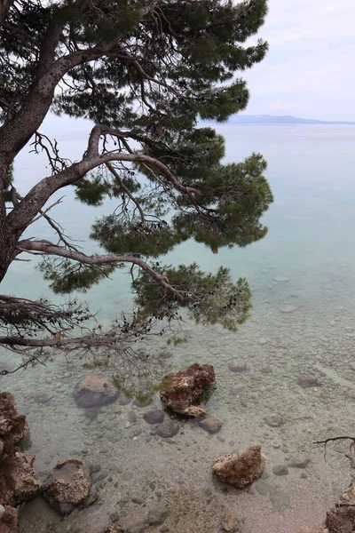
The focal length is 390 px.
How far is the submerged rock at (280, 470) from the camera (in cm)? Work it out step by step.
Opposite edges: (272, 470), (288, 470)
True size ≈ 28.2 cm
Size in the image = 288 − 272 = 16 px
Depth = focal length × true size / size in the image = 390 × 28.2 / 16 = 687.4 cm
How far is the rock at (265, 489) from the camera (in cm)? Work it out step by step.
Opposite edges: (256, 484), (275, 492)
True size ≈ 34.3 cm
Size in the image = √((275 − 256)² + (492 − 484)²) = 21 px
Depth = focal length × true size / size in the image = 390 × 34.3 / 21 = 637.0 cm
